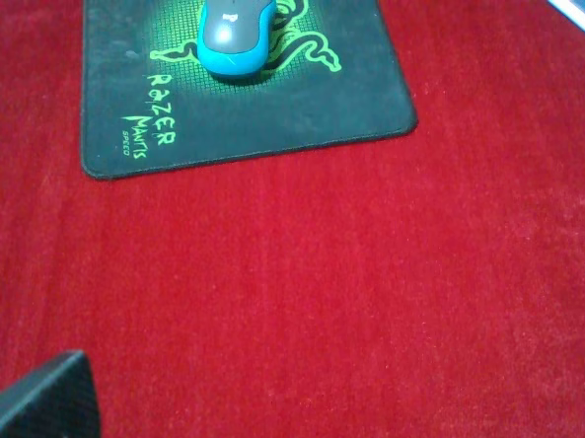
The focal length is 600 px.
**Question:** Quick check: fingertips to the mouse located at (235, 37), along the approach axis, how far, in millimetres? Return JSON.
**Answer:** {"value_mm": 370}

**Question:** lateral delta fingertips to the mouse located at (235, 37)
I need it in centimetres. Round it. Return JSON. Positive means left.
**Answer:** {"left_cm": 7}

